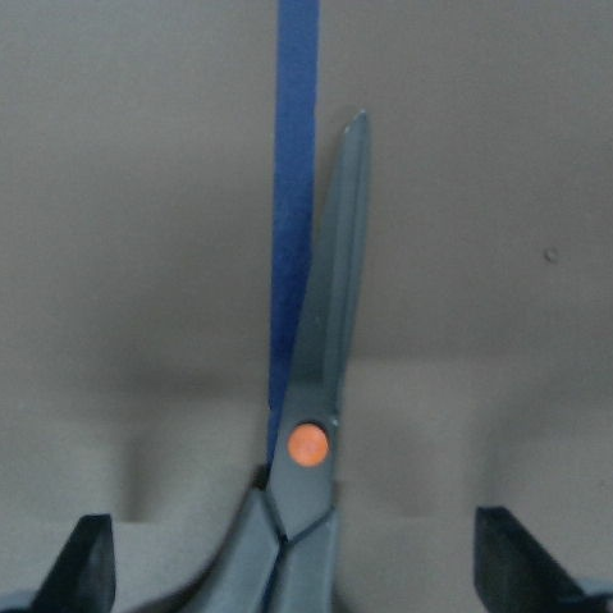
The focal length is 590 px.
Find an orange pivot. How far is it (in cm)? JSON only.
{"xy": [306, 444], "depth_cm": 14.4}
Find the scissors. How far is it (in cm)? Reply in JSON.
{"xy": [326, 320], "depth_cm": 14.5}
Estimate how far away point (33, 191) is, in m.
0.147
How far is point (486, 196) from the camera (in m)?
0.147
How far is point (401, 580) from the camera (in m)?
0.156
